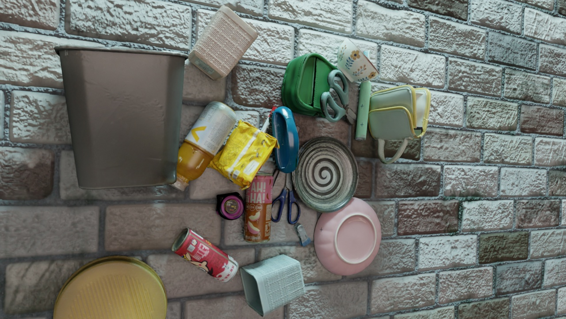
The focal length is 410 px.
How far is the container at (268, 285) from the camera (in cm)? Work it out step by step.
Edge pixels: (244, 294), (302, 275)
True span across the view ~ 13.1 cm
Span in pixels = sqrt((302 - 244)**2 + (294 - 275)**2) = 61 px
Distance = focal length * true span / span in pixels = 410 * 13.1 / 61 = 88.0 cm
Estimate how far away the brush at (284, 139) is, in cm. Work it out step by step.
Edge pixels: (283, 106), (288, 173)
True span across the view ~ 14.3 cm
Span in pixels = sqrt((288 - 283)**2 + (173 - 106)**2) = 67 px
Distance = focal length * true span / span in pixels = 410 * 14.3 / 67 = 87.5 cm
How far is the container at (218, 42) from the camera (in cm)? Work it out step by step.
Edge pixels: (241, 19), (201, 70)
True span across the view ~ 13.1 cm
Span in pixels = sqrt((241 - 201)**2 + (70 - 19)**2) = 65 px
Distance = focal length * true span / span in pixels = 410 * 13.1 / 65 = 82.6 cm
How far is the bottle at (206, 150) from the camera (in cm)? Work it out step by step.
Edge pixels: (227, 105), (174, 187)
True span across the view ~ 19.3 cm
Span in pixels = sqrt((227 - 174)**2 + (187 - 105)**2) = 98 px
Distance = focal length * true span / span in pixels = 410 * 19.3 / 98 = 80.7 cm
